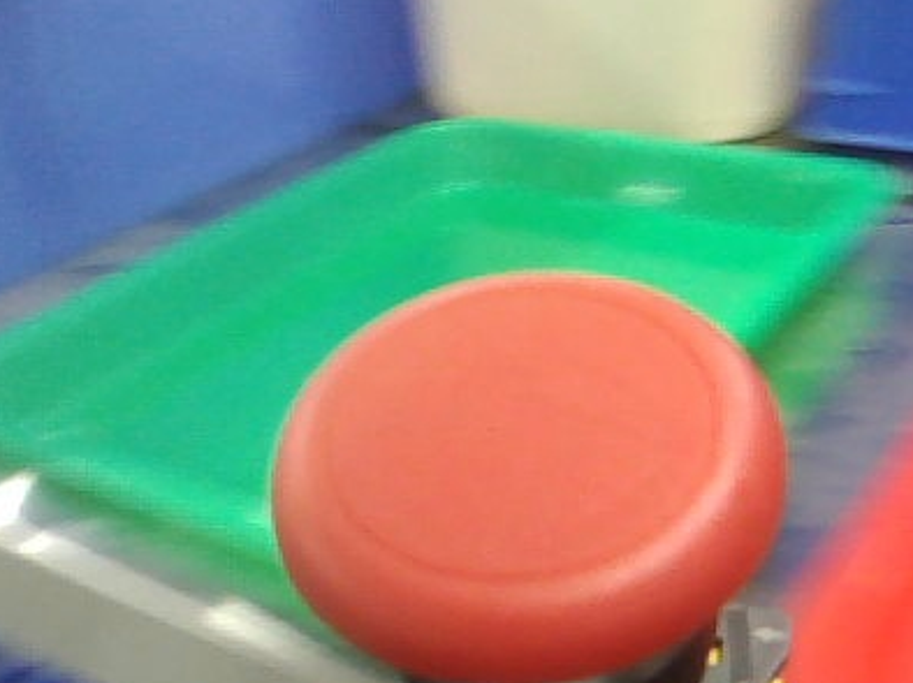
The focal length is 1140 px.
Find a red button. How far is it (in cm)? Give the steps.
Pixel: (529, 473)
Edge pixels: (276, 479), (784, 479)
Span in pixels = 784 - 276 = 508 px
Physical span ≈ 3.6 cm
Depth = focal length * physical span / span in pixels = 1140 * 3.6 / 508 = 8.1 cm
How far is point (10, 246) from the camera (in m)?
0.543
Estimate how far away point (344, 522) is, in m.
0.077
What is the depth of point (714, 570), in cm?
7.6
